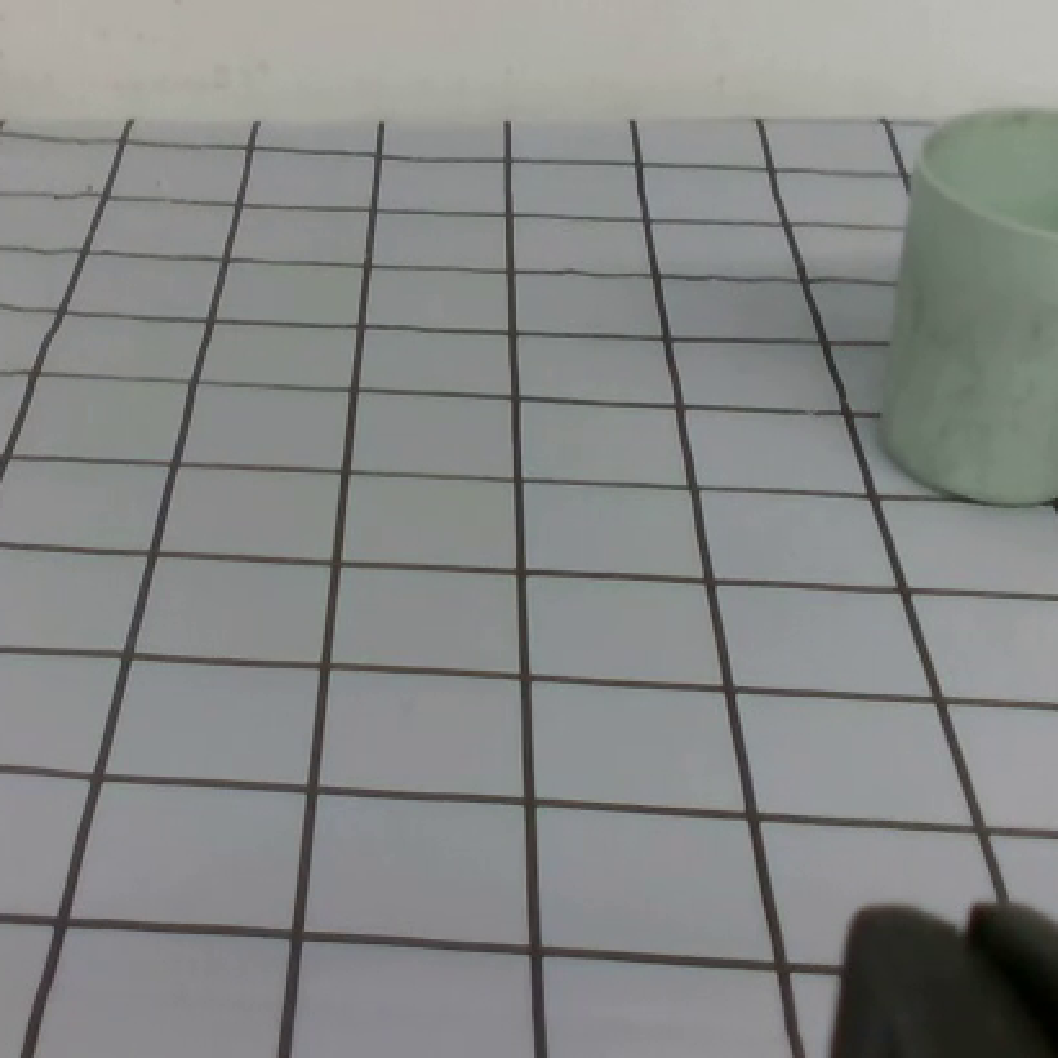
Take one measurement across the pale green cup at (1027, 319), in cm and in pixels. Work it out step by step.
Real span ~ 9.8 cm
Endpoints: (1002, 503), (1057, 112)
Span in pixels = sqrt((1057 - 1002)**2 + (503 - 112)**2) = 395 px
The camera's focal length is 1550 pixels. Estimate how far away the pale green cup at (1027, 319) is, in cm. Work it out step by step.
Distance from the camera = focal length * real span / span in pixels = 1550 * 9.8 / 395 = 38.5 cm
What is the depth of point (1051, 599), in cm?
36.6
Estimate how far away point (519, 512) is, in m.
0.39
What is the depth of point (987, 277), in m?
0.35
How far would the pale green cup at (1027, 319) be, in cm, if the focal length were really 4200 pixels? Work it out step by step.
Distance from the camera = focal length * real span / span in pixels = 4200 * 9.8 / 395 = 104.2 cm
